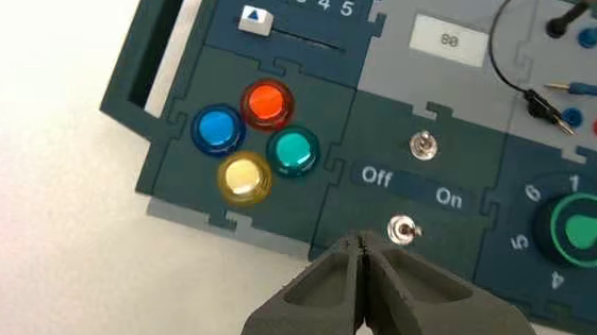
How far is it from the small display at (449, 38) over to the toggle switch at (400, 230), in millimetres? 129 millimetres
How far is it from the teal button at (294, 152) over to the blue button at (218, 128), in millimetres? 47 millimetres
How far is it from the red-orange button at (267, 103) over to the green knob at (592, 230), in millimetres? 203 millimetres
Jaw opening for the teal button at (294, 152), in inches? 1.2 inches
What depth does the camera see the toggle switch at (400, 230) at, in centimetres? 27.8 centimetres
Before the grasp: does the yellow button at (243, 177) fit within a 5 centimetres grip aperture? yes
